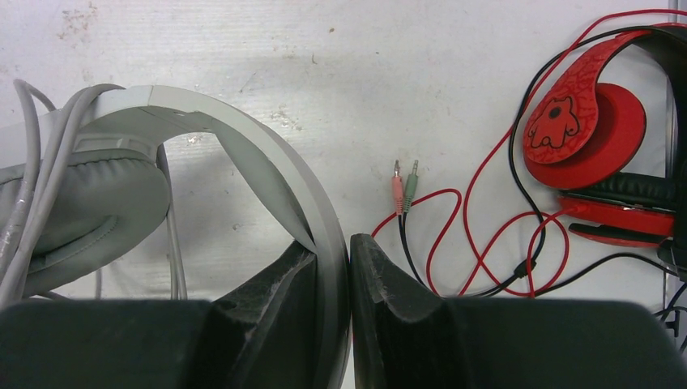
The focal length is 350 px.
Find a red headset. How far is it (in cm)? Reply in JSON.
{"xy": [585, 127], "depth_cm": 24.2}
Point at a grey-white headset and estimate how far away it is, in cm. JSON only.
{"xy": [84, 206], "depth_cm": 14.4}
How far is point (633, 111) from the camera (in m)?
0.24
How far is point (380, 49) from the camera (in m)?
0.30
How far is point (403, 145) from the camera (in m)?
0.31
